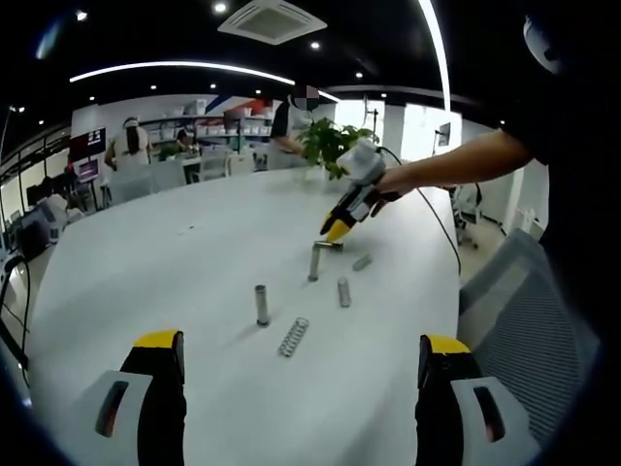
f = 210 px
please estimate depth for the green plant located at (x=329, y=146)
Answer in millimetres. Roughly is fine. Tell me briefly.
It's about 785 millimetres away.
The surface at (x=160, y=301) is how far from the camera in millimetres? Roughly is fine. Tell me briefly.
The camera is 234 millimetres from the surface at (x=160, y=301).
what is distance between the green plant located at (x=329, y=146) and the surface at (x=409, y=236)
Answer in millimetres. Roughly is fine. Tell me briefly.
roughly 509 millimetres
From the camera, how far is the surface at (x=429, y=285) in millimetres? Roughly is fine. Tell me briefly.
About 311 millimetres from the camera.
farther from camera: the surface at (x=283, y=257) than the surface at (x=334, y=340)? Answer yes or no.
yes
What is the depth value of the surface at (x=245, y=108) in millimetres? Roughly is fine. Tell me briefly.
4461 millimetres.
